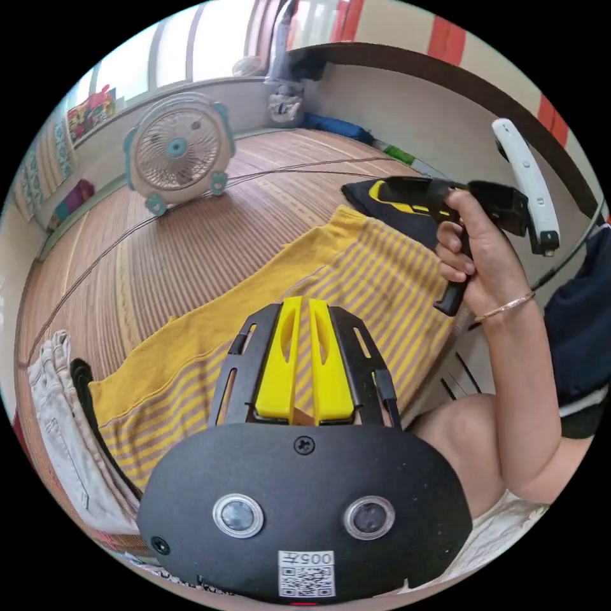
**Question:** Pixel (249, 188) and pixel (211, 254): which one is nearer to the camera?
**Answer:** pixel (211, 254)

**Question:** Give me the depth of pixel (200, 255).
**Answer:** about 11.1 inches

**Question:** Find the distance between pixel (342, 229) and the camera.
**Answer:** about 12.8 inches

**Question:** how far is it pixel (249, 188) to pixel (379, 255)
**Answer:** about 14.9 inches

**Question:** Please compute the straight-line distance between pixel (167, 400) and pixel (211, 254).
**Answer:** about 9.7 inches

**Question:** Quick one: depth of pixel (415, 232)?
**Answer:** about 12.9 inches

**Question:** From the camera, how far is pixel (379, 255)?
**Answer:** about 11.7 inches

